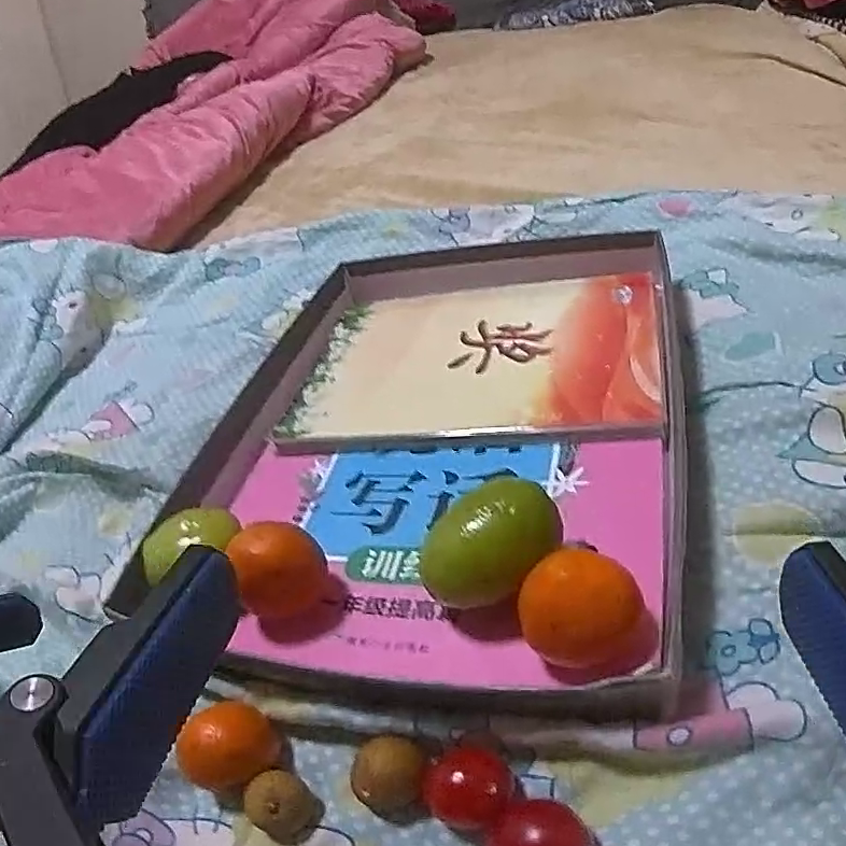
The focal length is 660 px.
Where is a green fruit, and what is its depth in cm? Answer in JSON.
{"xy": [494, 535], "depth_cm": 21.6}
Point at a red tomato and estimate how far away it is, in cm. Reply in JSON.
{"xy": [469, 788], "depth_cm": 16.9}
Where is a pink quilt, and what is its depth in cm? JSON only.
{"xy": [302, 29], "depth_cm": 139.8}
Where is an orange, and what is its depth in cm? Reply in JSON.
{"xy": [577, 603], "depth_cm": 19.1}
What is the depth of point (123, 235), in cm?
56.3
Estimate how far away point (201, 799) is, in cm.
18.2
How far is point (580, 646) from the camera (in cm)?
18.9
